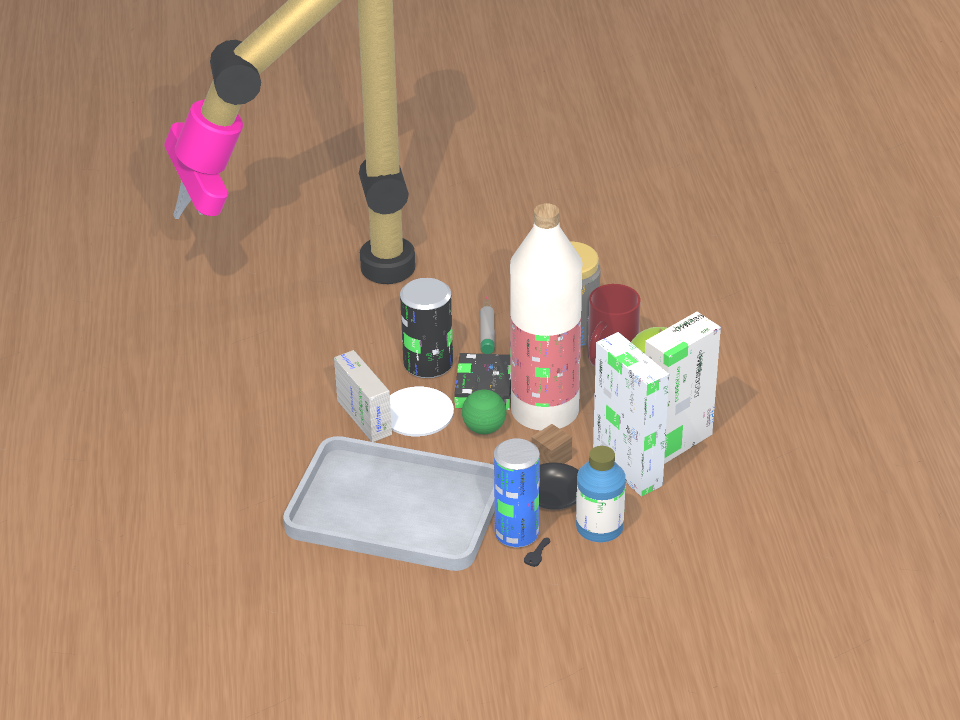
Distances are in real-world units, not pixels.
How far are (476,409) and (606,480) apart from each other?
241 millimetres

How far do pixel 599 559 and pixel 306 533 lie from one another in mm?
351

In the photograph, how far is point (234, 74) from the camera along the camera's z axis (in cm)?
252.4

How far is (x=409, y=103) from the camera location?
316.2 cm

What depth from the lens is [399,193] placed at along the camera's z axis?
2.709 meters

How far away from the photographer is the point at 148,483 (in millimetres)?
2489

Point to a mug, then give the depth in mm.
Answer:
[612, 314], 2587 mm

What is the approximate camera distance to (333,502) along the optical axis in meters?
2.453

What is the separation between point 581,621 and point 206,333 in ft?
2.382

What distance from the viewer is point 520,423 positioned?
8.417 ft

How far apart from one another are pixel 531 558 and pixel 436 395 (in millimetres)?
321

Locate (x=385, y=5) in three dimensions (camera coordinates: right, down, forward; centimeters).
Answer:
(-12.0, -44.9, 253.9)

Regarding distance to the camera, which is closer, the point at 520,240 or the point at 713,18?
the point at 520,240

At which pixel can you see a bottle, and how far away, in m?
[600,496], 2.350 m

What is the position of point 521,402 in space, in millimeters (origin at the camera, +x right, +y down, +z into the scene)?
(53, 54, 2542)

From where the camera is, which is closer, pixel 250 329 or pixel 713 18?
pixel 250 329

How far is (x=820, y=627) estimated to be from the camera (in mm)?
2286

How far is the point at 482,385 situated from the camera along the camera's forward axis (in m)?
2.586
